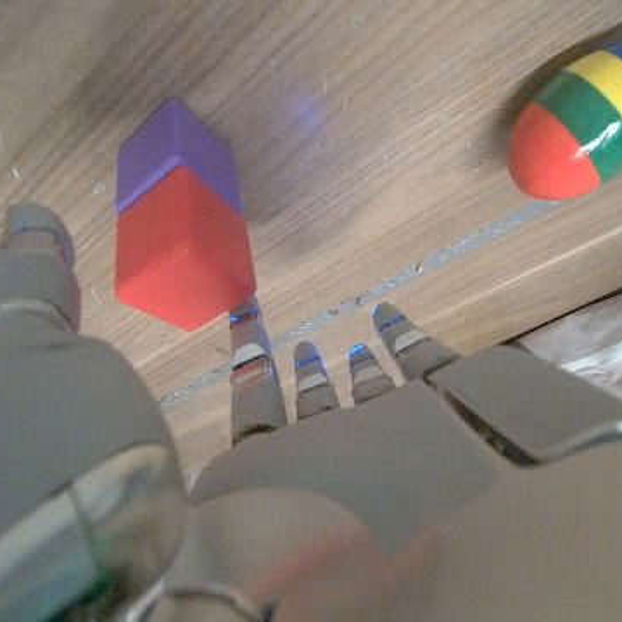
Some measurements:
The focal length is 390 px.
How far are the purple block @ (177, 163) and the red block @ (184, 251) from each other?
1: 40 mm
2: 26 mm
1
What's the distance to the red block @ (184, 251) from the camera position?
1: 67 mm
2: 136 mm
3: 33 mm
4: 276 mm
2
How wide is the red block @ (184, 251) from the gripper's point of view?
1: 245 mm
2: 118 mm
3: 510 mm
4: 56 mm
4
